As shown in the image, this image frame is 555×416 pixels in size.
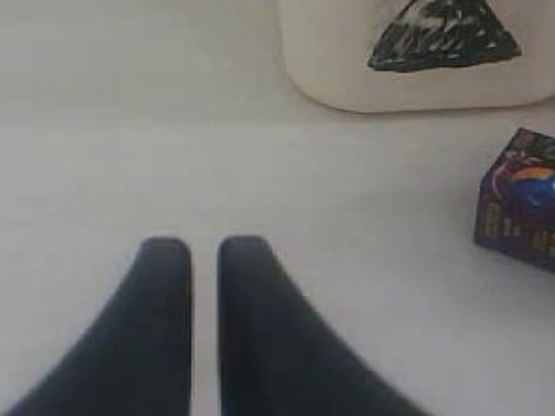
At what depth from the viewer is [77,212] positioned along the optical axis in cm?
43.8

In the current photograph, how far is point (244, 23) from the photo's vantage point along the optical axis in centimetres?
58.3

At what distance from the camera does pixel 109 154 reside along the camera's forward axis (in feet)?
1.56

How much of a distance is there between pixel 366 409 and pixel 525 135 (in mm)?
353

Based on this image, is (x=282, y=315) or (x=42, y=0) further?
(x=42, y=0)

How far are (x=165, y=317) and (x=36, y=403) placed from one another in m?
0.02

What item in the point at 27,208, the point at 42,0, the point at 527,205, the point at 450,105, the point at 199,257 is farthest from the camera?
the point at 42,0

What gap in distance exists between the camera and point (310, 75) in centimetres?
48.5

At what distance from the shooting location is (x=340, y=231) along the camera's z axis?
421mm

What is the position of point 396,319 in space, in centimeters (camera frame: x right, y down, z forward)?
(4.7, 4.3, 37.9)

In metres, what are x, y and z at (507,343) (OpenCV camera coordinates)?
(0.086, 0.050, 0.369)

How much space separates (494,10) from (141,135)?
190mm

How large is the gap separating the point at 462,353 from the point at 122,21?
0.33 meters

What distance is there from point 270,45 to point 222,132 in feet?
0.32

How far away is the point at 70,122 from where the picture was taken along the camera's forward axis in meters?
0.50

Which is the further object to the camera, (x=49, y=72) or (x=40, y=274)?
(x=49, y=72)

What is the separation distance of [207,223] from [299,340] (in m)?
0.34

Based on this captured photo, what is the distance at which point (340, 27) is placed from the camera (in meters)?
0.45

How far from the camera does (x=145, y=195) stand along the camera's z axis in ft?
1.46

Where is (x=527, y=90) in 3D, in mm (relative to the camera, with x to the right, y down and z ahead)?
(128, -60, 480)

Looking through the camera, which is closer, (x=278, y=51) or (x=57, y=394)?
(x=57, y=394)

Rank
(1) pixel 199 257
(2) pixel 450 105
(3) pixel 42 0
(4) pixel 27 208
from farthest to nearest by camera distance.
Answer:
(3) pixel 42 0 → (2) pixel 450 105 → (4) pixel 27 208 → (1) pixel 199 257

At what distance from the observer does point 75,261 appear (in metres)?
0.41
